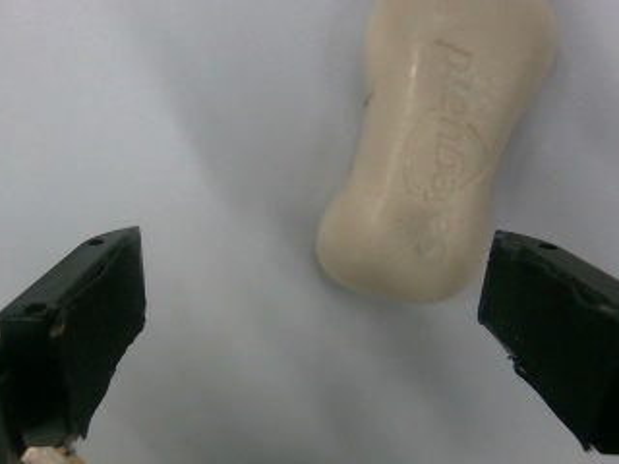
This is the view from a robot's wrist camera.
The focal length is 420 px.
Kindly provide the distance between the point at (351, 221) and the soap bar near (430, 165). Measure in inches. Digits only.
1
how far away is the point at (353, 412) from the point at (113, 188)
Measure in inches. Digits only.
5
Say the depth of the soap bar near (430, 165). Measure in inches. Digits only.
5
Estimate the distance between the camera and the point at (356, 89). Measure in inches. Digits only.
6
Find the depth of the point at (113, 188). Measure in inches. Digits only.
6
What distance is the point at (362, 397) from the camera at? Measure in inches. Digits only.
7
Depth estimate for the point at (519, 289), please. Measure in inches. Digits only.
3
